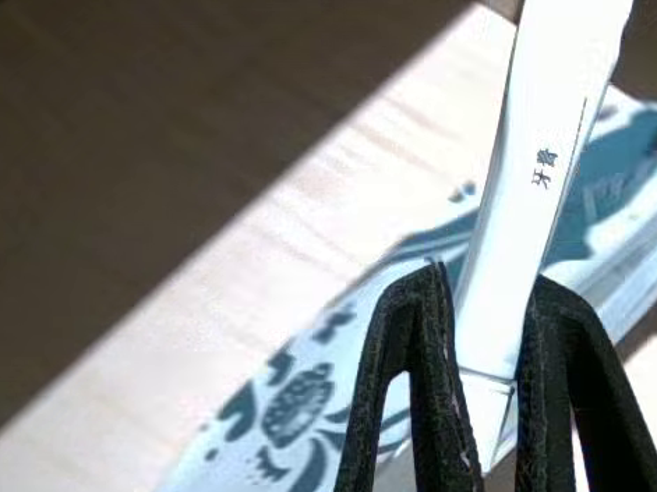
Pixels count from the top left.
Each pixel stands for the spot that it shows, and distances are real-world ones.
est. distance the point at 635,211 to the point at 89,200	8.2 inches
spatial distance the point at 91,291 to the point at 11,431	2.2 inches
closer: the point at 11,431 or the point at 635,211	the point at 635,211
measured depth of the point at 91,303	12.8 inches
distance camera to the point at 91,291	12.9 inches
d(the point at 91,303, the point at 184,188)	2.3 inches
